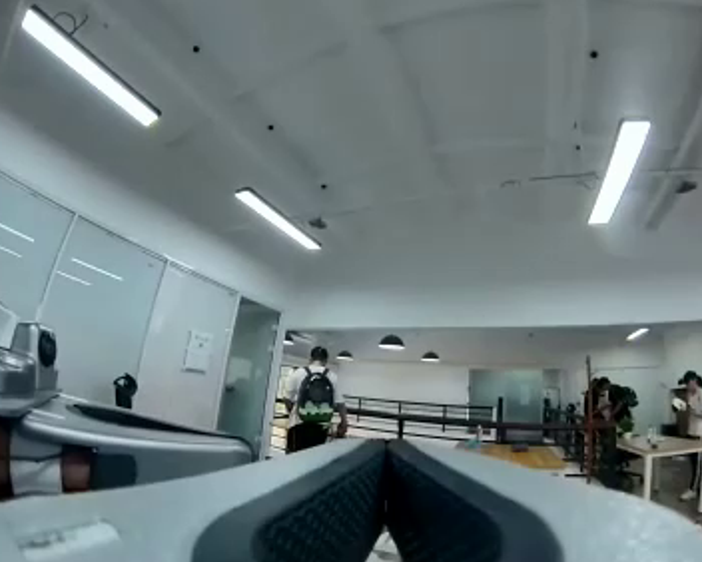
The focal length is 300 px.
Question: What is the depth value of the spot at pixel x=182, y=305?
Answer: approx. 3.23m

Question: How much distance separates the camera from the spot at pixel x=234, y=260?
Answer: approx. 3.94m

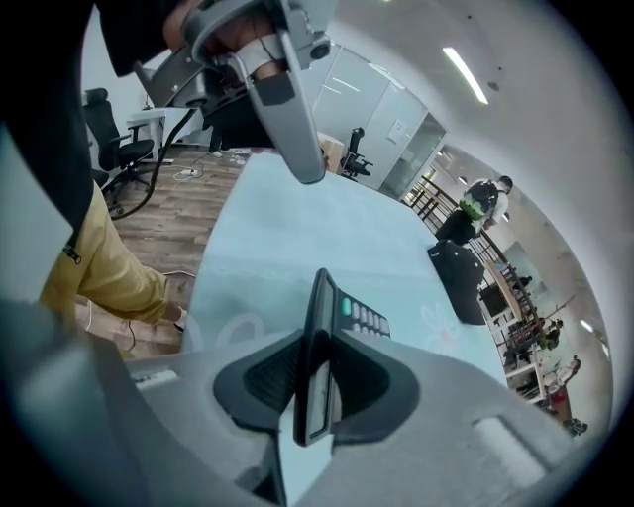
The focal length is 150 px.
Question: What is the depth value of the spot at pixel x=418, y=312?
Answer: approx. 0.23m

Question: How much distance separates the camera from the spot at pixel x=365, y=192?
Answer: approx. 0.53m

